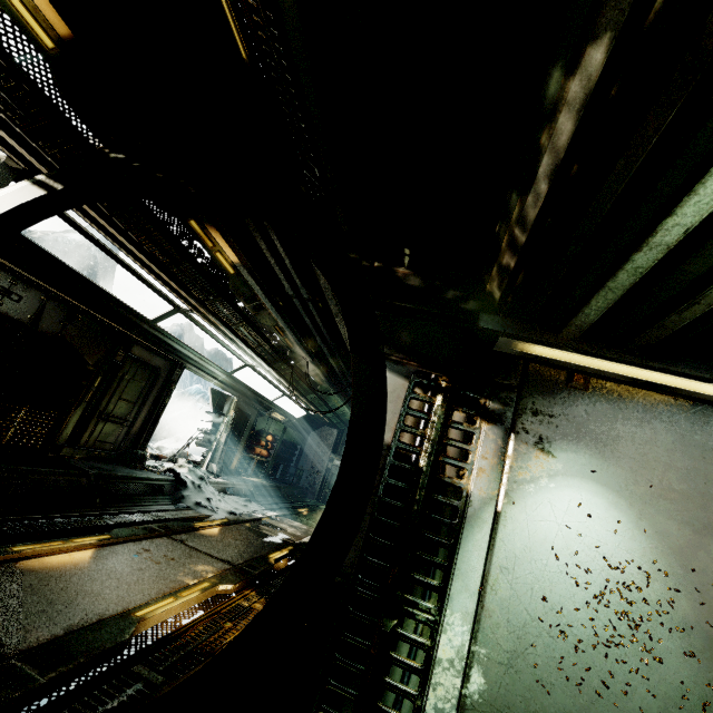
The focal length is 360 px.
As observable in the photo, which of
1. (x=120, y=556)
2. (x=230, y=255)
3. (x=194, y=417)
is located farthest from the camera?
(x=194, y=417)

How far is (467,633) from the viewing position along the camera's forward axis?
2.05 meters

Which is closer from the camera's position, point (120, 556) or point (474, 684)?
point (474, 684)

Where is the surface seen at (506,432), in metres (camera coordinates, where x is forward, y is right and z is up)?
(2.41, 1.01, -0.52)

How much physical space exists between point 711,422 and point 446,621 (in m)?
2.09

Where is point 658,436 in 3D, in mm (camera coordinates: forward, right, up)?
(2297, 1949, -513)

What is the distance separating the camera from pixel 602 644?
6.46 ft

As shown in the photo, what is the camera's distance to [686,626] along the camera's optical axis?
195cm

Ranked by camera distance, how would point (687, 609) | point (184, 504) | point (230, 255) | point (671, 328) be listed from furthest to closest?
1. point (184, 504)
2. point (230, 255)
3. point (687, 609)
4. point (671, 328)

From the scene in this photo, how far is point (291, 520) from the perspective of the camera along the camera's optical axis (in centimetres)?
1148

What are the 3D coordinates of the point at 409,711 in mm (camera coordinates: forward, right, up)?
(1986, 295, -1977)

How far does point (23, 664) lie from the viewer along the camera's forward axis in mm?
2494

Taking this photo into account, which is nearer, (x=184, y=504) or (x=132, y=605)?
(x=132, y=605)

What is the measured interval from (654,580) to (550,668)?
0.77m

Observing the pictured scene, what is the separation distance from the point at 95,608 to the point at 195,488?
6103 millimetres

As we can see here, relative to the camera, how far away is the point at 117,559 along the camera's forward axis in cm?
464

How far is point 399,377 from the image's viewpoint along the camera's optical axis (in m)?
2.65

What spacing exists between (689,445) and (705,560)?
0.65 meters

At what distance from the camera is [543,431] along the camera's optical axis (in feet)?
7.89

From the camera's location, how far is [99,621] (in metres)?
3.31

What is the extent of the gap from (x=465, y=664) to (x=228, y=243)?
593cm

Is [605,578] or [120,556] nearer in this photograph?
[605,578]

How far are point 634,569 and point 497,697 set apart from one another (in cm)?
106
